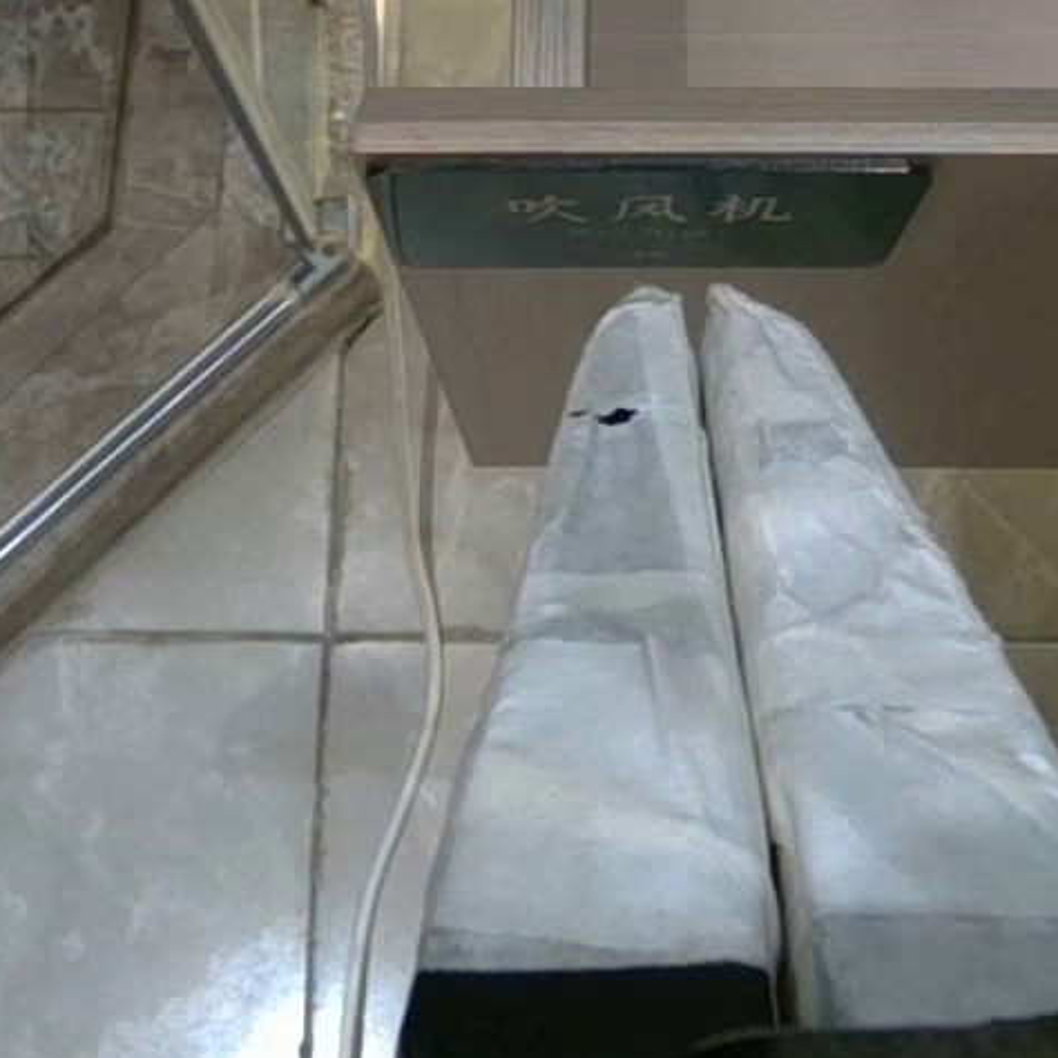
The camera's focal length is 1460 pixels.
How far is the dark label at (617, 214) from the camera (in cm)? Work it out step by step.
Actual span ~ 9.2 cm
Edge pixels: (382, 216), (916, 213)
Span in the image = sqrt((916 - 382)**2 + (216 - 213)**2) = 534 px
Depth = focal length * actual span / span in the image = 1460 * 9.2 / 534 = 25.2 cm
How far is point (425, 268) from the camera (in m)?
0.272
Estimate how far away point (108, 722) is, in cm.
61.8
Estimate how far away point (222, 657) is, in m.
0.627
